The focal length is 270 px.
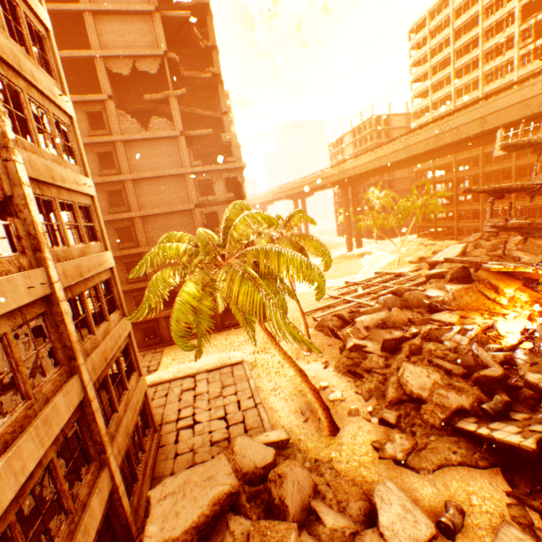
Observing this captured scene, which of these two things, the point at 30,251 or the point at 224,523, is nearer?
the point at 30,251

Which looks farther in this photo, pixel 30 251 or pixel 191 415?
pixel 191 415

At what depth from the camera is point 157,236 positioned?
2455 cm

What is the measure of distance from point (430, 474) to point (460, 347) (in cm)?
676

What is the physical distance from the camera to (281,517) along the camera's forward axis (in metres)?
7.88

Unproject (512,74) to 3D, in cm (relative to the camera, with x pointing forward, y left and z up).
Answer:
(3903, -3482, 2836)

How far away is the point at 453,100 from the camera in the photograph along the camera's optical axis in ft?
157

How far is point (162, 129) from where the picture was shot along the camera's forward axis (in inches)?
917

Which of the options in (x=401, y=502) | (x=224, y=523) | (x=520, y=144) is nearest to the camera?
(x=224, y=523)

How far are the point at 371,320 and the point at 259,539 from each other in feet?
57.1

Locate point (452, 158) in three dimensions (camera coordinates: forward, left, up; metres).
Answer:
(50.03, -33.54, 20.72)

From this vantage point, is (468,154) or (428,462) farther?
(468,154)

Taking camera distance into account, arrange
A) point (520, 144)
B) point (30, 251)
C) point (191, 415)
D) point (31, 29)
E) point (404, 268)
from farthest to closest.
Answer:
point (404, 268) → point (520, 144) → point (191, 415) → point (31, 29) → point (30, 251)

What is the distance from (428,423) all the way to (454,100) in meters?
57.7

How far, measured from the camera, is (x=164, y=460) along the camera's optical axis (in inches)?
475

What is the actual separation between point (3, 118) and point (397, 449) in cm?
1574

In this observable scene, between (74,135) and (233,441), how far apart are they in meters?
14.0

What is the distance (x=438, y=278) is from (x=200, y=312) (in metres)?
25.1

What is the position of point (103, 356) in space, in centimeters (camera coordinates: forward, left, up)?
(916, 565, -288)

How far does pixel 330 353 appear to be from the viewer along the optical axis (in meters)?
19.7

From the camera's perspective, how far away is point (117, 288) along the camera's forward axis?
471 inches

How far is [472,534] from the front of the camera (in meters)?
7.89

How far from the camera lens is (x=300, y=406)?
14.4 meters
